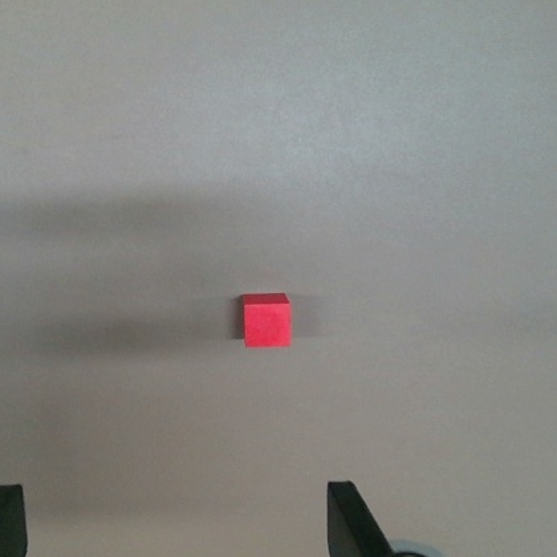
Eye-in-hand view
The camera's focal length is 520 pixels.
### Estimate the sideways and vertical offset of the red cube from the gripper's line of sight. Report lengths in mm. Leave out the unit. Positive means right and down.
55, -21

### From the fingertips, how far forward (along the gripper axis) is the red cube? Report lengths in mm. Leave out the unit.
235

